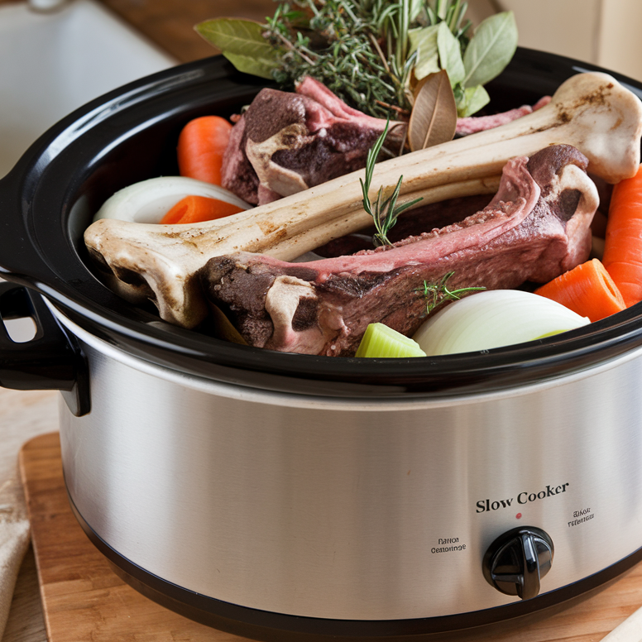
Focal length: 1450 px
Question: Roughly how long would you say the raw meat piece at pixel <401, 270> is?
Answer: Around 172 millimeters.

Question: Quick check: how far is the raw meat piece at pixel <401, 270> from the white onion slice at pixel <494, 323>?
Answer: Around 47 millimeters.

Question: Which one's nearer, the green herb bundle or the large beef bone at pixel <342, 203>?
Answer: The large beef bone.

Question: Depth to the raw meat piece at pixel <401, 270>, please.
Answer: Around 637 millimeters.

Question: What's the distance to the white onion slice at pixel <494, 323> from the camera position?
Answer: Around 636 millimeters.

